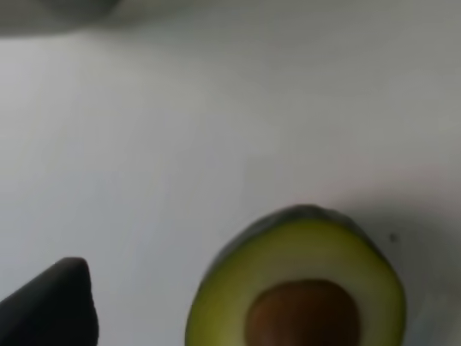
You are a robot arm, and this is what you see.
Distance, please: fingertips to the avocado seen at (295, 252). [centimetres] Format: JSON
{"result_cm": 2.1}

